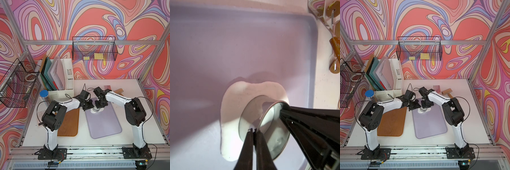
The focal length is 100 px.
1. How far do the arm's fingertips sit from the dough seen at (234, 100)? Round it. Spell it out.
four centimetres
2. What's the left-right and up-down distance between where the gripper is pointing and the tray seen at (176, 59)? Round it. Spell it out.
left: six centimetres, then up: seven centimetres
3. How much distance separates the camera from the tray seen at (176, 59)? Round it. Spell it out.
seven centimetres
